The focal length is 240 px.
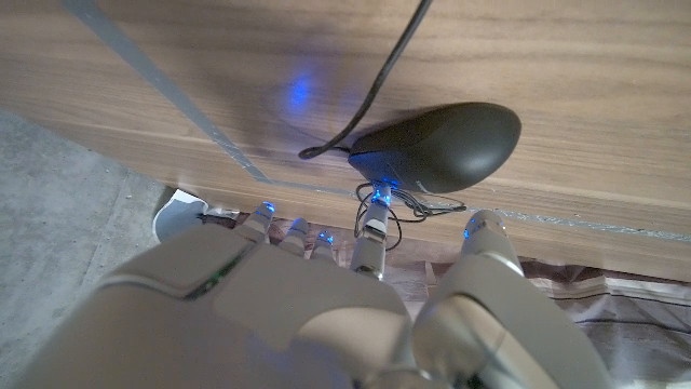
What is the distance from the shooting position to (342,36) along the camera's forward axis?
3.98 inches

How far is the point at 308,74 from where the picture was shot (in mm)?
124

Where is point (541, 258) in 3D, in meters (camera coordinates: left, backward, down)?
(-0.390, -0.488, 0.105)

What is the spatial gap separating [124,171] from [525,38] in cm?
50.0

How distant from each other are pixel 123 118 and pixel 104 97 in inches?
1.18

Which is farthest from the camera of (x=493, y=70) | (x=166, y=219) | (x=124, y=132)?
(x=166, y=219)

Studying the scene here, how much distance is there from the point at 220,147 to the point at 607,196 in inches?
13.25

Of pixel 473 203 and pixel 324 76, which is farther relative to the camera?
pixel 473 203

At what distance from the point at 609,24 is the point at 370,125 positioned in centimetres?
10.6

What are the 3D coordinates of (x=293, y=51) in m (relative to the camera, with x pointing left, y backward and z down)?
(0.027, -0.112, -0.065)

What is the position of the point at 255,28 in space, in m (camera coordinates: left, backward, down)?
(0.041, -0.104, -0.070)

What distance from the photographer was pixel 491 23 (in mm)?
86

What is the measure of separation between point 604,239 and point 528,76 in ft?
1.09

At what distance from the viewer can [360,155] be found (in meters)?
0.16

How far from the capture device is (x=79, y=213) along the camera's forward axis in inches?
12.56

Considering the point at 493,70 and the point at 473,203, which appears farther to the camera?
the point at 473,203

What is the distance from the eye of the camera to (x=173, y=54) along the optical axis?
0.13 metres

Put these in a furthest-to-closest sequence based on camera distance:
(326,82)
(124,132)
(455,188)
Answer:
(124,132), (455,188), (326,82)

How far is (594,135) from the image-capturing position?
132 millimetres

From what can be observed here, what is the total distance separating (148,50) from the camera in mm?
126

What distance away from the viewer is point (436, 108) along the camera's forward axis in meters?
0.13

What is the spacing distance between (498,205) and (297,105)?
0.736 ft

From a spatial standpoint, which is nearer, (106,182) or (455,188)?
(455,188)
